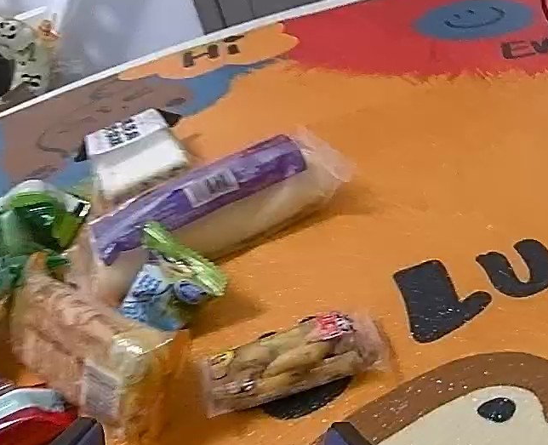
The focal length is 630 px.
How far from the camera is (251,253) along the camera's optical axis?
290mm

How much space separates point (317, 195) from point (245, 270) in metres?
0.047

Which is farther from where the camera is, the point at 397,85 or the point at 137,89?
the point at 137,89

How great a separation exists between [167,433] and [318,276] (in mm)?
91

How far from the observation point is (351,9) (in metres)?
0.527

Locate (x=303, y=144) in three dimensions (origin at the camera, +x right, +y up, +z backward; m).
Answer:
(0.014, 0.037, -0.297)

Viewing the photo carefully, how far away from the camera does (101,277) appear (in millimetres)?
269

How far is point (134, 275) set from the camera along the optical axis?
0.884ft

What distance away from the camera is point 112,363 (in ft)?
0.674

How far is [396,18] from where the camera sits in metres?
0.488

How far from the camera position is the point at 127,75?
1.798 feet

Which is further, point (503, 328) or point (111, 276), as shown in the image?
point (111, 276)

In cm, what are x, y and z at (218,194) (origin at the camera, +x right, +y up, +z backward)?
(-2.4, 1.3, -28.1)

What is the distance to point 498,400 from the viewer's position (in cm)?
19.4

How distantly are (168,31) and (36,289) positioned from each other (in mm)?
1795

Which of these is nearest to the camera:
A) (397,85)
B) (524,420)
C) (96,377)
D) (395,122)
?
(524,420)

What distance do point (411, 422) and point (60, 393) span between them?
0.129m

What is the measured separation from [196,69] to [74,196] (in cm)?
19.4

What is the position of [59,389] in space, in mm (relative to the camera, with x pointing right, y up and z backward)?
(-81, -63, -227)

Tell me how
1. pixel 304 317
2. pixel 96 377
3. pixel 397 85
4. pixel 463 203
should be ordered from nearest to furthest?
1. pixel 96 377
2. pixel 304 317
3. pixel 463 203
4. pixel 397 85

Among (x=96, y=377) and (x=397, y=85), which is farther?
(x=397, y=85)

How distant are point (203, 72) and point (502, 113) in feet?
0.812

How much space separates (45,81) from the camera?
5.371 feet
